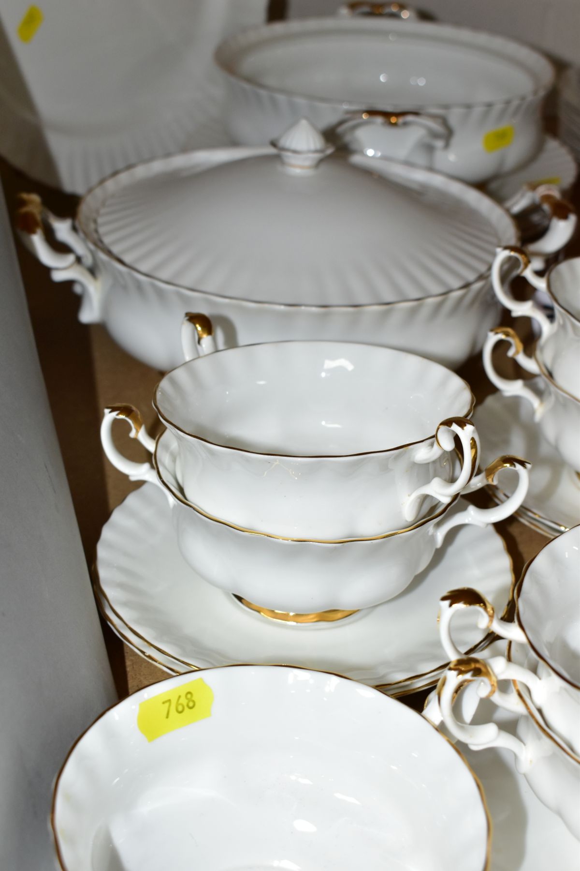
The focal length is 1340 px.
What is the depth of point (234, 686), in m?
0.469
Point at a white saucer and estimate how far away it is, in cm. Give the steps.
Position in the image: (248, 638)
Edges: (95, 585), (501, 606)
Apparent span = sqrt((501 - 95)**2 + (606 - 585)**2) = 407 px
Actual span ~ 16.7 cm
Distance from the camera = focal length * actual span / apparent span = 1340 * 16.7 / 407 = 55.0 cm
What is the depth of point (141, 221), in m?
0.652
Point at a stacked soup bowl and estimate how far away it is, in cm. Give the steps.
Position in the image: (310, 470)
Edges: (104, 443), (522, 495)
Apparent span = sqrt((522 - 104)**2 + (495 - 443)**2) = 421 px
Actual span ~ 16.4 cm
Distance from the camera = focal length * actual span / apparent span = 1340 * 16.4 / 421 = 52.2 cm
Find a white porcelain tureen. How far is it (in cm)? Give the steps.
Position in the image: (279, 250)
Edges: (27, 241), (558, 246)
Apparent span = sqrt((558 - 27)**2 + (246 - 241)**2) = 531 px
Actual span ~ 25.1 cm
Distance from the camera = focal length * actual span / apparent span = 1340 * 25.1 / 531 = 63.3 cm
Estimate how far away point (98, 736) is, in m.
0.455
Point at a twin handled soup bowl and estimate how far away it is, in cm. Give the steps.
Position in the image: (299, 559)
Edges: (111, 461), (508, 514)
Apparent span = sqrt((508 - 111)**2 + (514 - 461)**2) = 401 px
Actual span ~ 15.5 cm
Distance from the camera = focal length * actual span / apparent span = 1340 * 15.5 / 401 = 51.8 cm
